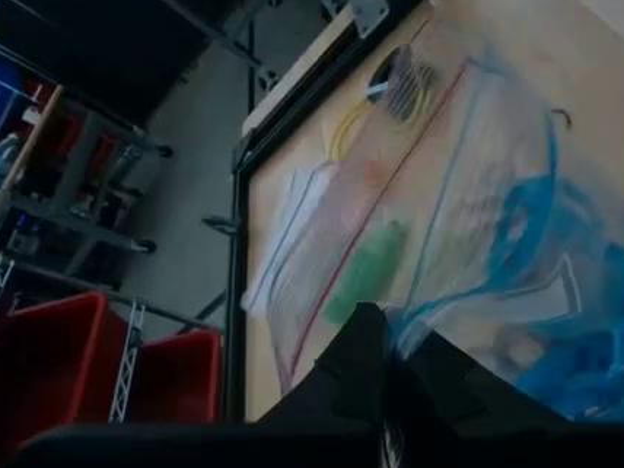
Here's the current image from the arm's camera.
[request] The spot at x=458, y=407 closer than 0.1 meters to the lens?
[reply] Yes.
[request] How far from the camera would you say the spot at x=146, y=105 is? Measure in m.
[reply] 4.53 meters.
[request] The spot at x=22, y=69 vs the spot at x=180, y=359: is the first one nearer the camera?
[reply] No.
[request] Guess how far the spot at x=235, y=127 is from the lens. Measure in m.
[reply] 3.22 meters.
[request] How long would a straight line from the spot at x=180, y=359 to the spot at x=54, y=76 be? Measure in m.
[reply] 3.67 meters.
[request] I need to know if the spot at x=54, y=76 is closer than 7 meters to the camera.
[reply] Yes.
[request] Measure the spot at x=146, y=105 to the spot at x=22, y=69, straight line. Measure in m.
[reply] 0.98 meters.
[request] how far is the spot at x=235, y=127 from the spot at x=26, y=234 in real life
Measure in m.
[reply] 1.84 meters.
